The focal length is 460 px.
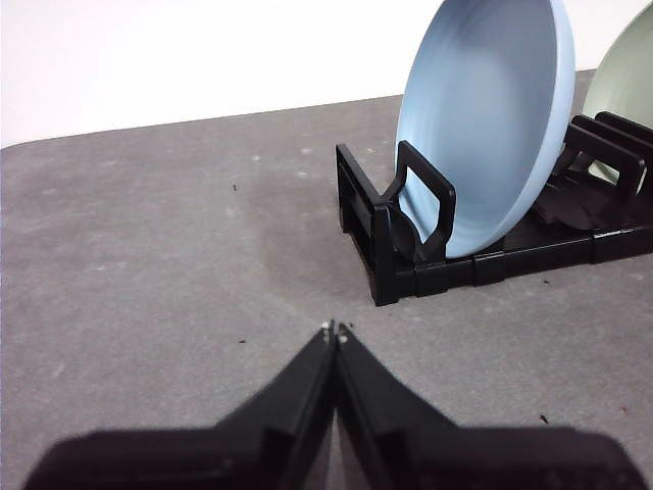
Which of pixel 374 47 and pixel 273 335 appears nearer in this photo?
pixel 273 335

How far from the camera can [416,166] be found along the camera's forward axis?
0.360m

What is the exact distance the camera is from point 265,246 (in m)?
0.404

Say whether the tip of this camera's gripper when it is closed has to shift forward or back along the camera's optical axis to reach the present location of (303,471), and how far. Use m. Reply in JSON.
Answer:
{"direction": "back", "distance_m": 0.050}

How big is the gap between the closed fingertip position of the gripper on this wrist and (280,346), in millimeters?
175

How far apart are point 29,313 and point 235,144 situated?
349 mm

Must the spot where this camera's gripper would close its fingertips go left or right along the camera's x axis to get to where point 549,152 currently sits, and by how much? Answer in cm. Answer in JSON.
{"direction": "right", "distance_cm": 11.5}

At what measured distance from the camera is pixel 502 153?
0.311 metres

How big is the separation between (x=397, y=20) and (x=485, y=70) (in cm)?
44.7

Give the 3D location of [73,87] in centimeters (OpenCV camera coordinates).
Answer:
(-38.1, -23.2, 68.2)

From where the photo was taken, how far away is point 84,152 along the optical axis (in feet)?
2.083

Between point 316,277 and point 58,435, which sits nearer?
point 58,435

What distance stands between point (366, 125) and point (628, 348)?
457mm

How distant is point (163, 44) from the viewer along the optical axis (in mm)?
680

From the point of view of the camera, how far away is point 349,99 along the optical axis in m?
0.775

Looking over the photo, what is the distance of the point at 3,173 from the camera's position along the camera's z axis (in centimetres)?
59.7

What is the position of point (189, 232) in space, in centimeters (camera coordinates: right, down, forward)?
(-13.5, -1.3, 43.3)

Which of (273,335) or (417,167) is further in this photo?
(417,167)

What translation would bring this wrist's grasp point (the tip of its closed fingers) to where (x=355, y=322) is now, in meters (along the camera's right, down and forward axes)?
(0.015, 0.025, 0.183)

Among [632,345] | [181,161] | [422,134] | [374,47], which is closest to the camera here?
[632,345]

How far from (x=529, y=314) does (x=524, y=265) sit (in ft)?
0.152

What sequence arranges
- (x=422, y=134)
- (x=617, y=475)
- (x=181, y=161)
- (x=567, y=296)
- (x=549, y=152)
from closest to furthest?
1. (x=617, y=475)
2. (x=549, y=152)
3. (x=567, y=296)
4. (x=422, y=134)
5. (x=181, y=161)

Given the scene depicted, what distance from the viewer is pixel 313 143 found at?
23.94 inches

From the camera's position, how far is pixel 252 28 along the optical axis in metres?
0.694

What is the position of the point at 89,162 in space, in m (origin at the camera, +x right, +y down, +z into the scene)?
(-0.317, -0.107, 0.603)

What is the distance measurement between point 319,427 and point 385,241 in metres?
0.213

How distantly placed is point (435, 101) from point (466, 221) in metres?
0.126
